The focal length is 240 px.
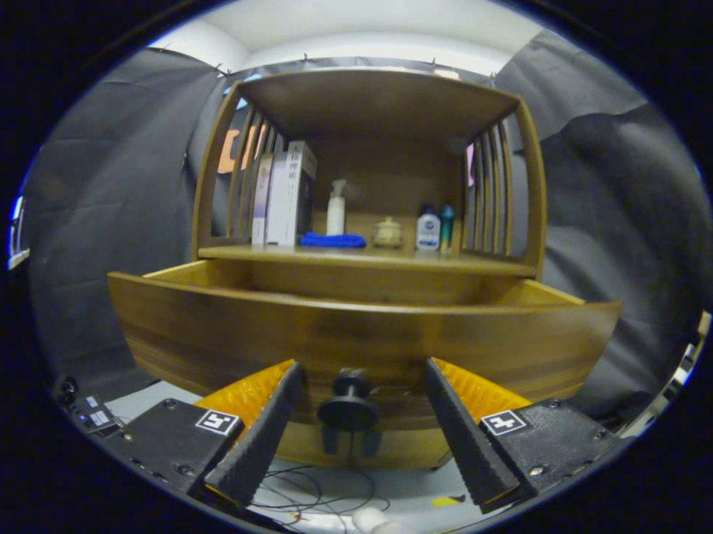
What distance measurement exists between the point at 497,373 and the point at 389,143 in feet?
2.271

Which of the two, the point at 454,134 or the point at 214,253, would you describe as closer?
the point at 214,253

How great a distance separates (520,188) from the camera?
0.803 meters

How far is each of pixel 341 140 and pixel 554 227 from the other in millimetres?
870

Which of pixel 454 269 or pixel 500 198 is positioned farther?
pixel 500 198

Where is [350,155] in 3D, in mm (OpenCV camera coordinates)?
(-19, -370, 621)

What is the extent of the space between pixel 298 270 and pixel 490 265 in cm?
31.8

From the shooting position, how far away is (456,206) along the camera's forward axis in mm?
620

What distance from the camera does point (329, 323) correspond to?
0.138 m

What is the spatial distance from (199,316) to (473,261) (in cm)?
38.4

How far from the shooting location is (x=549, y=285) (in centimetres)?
69.4

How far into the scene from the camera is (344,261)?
30.7 cm

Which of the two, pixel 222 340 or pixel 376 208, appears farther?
pixel 376 208

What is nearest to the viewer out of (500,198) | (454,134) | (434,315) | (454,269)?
(434,315)

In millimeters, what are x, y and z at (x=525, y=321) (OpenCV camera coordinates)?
(117, 43, 131)

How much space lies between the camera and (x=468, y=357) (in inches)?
5.40

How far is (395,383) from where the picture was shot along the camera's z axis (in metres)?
0.142

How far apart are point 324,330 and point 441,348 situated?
7.5 cm

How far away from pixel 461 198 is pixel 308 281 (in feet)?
1.634

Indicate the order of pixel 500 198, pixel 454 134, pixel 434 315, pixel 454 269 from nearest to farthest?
1. pixel 434 315
2. pixel 454 269
3. pixel 500 198
4. pixel 454 134

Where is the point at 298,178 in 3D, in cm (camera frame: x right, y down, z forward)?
(-12.7, -21.9, 47.3)

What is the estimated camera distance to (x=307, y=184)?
1.813 ft

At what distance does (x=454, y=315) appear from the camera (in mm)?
134
